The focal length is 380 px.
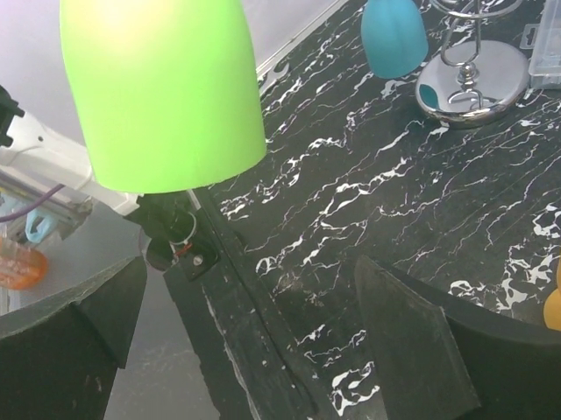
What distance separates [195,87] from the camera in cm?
13.2

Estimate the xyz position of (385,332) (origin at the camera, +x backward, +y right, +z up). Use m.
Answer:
(-0.113, 0.031, -0.036)

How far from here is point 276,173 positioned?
66.3 centimetres

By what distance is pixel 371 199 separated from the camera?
0.562 m

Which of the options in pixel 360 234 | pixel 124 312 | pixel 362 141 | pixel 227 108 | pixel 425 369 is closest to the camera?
pixel 425 369

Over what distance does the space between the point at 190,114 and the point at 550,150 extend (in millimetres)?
505

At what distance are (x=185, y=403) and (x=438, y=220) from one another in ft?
1.438

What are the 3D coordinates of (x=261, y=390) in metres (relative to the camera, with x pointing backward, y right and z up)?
(-0.502, -0.026, -0.242)

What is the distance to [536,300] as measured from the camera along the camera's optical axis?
1.382 feet

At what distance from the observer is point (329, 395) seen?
46.5 centimetres

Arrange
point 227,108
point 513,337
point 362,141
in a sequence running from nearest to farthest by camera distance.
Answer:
point 513,337
point 227,108
point 362,141

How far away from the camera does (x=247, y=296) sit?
0.579 metres

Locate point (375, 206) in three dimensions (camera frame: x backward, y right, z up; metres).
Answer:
(-0.554, 0.135, 0.005)

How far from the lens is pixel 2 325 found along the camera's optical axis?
71 millimetres

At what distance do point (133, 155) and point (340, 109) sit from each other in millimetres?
569

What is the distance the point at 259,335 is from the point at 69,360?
47.9 cm

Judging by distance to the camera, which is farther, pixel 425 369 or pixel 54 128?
pixel 54 128

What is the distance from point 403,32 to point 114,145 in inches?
17.88

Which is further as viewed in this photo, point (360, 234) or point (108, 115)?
point (360, 234)

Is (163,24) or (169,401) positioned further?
(169,401)

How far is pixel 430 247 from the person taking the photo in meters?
0.495

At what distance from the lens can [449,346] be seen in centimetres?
8.0

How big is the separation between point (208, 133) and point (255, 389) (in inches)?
17.99
